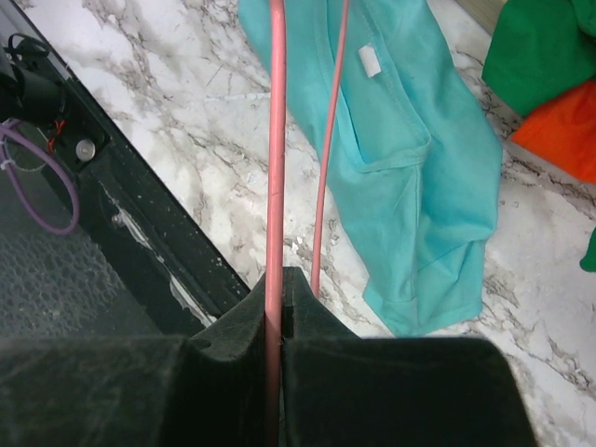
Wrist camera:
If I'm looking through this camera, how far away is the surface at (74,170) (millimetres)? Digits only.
488
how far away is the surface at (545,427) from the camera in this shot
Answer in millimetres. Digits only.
357
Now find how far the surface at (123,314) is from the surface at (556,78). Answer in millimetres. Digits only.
524
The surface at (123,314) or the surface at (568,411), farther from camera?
surface at (123,314)
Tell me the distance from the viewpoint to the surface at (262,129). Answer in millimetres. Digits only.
425
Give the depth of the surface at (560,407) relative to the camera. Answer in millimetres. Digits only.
353
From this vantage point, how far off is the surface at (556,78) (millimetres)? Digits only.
286
